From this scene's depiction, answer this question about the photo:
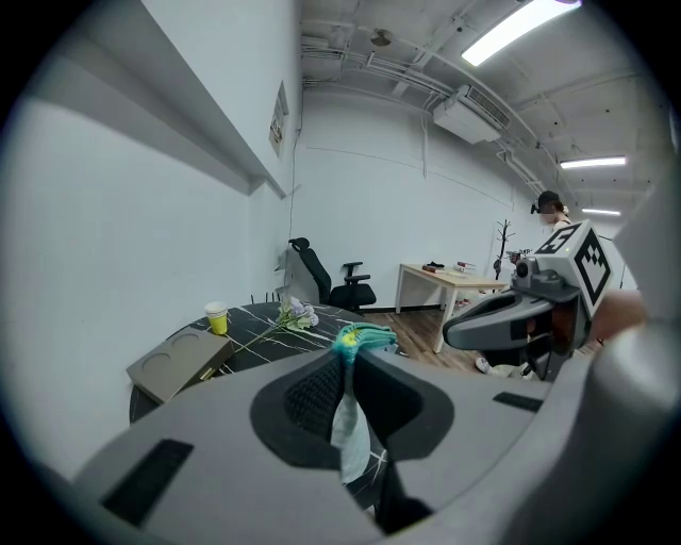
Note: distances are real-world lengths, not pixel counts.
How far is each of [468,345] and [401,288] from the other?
2.242 meters

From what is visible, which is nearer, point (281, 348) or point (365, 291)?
point (281, 348)

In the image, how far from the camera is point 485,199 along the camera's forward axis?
2.162 metres

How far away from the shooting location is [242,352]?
394mm

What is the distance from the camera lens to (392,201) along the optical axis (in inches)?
76.08

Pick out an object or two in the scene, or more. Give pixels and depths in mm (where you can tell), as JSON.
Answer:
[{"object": "teal zipper", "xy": [364, 339], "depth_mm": 114}, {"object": "fabric", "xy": [348, 426]}]

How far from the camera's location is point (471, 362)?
125.1 cm

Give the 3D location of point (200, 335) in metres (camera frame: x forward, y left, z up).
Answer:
(0.358, 0.415, -0.189)

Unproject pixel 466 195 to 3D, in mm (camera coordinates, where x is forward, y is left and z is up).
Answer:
(2090, -1988, 1228)

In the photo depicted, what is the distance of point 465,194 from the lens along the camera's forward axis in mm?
2085

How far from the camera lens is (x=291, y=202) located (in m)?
1.698

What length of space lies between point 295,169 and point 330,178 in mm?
425

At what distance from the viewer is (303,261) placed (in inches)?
57.47

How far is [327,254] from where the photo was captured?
1.943 m

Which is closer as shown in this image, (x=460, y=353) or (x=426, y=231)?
(x=460, y=353)

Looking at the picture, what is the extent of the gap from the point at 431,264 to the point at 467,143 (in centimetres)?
226.3

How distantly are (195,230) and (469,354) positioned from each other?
7.873ft
